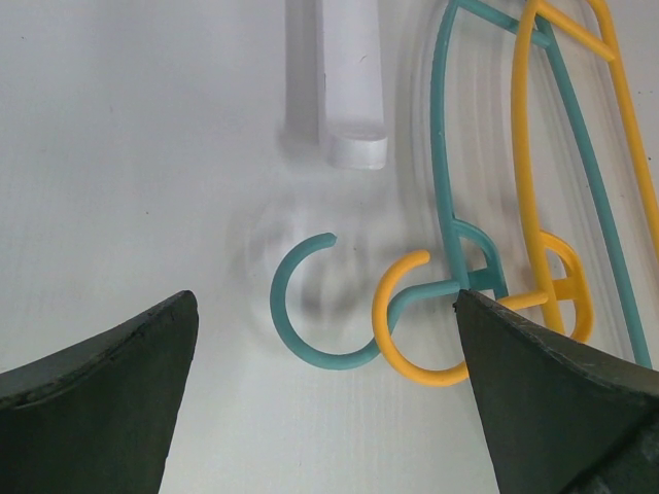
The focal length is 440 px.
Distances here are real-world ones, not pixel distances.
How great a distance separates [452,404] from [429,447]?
2.3cm

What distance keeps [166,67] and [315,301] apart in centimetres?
14.0

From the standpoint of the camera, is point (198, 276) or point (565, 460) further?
point (198, 276)

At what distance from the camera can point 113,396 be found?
92 mm

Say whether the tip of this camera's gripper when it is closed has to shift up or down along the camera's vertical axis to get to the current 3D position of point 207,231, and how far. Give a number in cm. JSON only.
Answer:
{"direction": "up", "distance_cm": 2.6}

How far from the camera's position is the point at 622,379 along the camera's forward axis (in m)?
0.07

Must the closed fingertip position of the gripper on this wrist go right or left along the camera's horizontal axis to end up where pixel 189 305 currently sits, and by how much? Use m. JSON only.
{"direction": "left", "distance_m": 0.044}

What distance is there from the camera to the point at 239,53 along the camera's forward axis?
0.23 m

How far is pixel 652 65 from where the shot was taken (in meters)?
0.28

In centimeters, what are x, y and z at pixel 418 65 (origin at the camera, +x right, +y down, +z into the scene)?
(5.0, -10.2, 24.8)

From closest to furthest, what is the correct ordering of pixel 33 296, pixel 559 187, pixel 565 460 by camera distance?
pixel 565 460 < pixel 33 296 < pixel 559 187

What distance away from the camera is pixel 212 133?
0.22 metres

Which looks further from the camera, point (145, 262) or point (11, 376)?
point (145, 262)

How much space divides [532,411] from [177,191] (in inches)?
7.03

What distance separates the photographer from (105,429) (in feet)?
0.29

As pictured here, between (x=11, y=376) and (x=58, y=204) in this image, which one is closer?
(x=11, y=376)

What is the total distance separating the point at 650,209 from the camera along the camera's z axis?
0.835 feet

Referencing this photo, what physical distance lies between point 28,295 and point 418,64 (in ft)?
0.75

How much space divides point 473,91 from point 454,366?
15.3 cm

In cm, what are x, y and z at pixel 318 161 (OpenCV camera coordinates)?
(-0.6, -4.4, 22.9)

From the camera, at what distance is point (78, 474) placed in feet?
0.26

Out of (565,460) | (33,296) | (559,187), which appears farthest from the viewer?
(559,187)

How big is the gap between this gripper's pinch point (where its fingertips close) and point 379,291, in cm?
6.0

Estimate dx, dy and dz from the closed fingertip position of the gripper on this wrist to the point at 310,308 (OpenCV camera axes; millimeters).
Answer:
(-8, 11, 66)

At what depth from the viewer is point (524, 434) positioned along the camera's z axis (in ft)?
0.32

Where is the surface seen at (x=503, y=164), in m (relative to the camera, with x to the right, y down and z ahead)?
(0.097, -0.046, 0.246)
